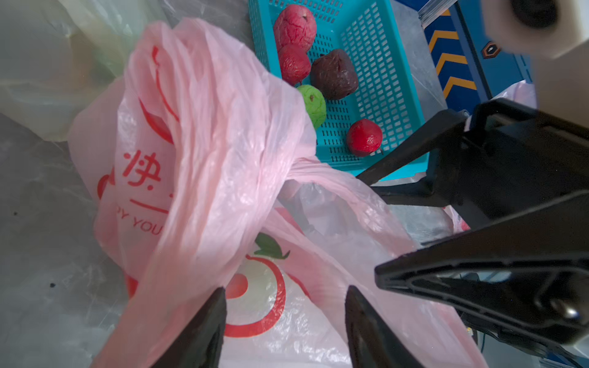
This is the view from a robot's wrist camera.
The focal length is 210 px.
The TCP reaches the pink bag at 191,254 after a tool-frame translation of 4 centimeters to the left, 2 centimeters up and 0 centimeters forward.
